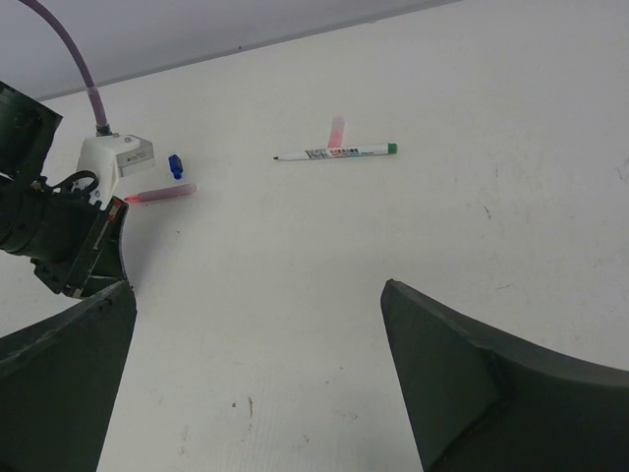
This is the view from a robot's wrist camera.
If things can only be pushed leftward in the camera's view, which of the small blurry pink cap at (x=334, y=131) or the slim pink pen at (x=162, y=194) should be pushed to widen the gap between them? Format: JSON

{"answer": "the slim pink pen"}

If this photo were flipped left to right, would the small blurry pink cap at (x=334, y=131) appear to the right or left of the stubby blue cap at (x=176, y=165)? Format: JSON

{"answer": "left"}

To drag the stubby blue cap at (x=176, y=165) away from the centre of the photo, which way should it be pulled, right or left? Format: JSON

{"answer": "left"}

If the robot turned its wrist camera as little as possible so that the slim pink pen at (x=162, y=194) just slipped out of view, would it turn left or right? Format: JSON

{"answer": "right"}

